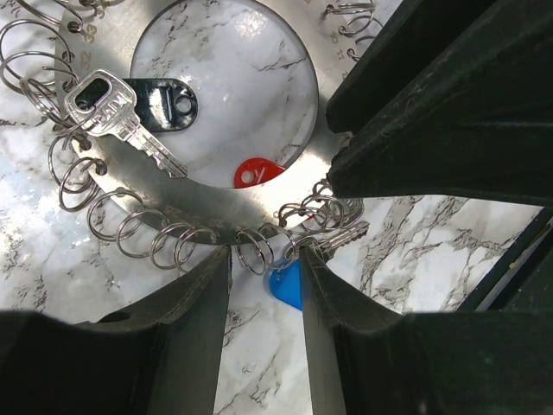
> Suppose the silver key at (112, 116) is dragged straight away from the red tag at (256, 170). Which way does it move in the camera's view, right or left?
left
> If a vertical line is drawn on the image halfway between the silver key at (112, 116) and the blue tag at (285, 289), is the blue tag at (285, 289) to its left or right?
right
